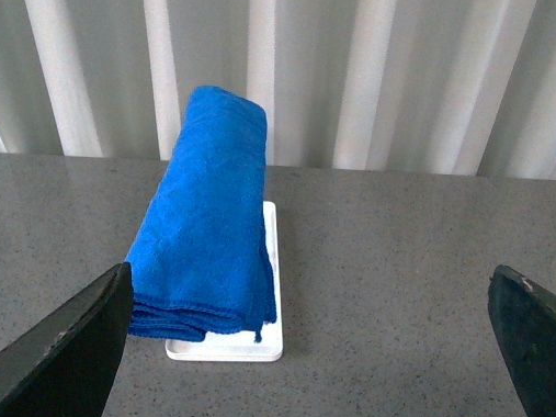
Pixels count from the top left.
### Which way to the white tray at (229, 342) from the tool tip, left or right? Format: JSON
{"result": "left"}

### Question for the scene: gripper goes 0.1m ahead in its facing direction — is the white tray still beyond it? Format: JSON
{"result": true}

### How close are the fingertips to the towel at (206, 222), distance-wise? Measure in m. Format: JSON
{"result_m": 0.243}

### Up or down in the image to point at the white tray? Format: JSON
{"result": "down"}

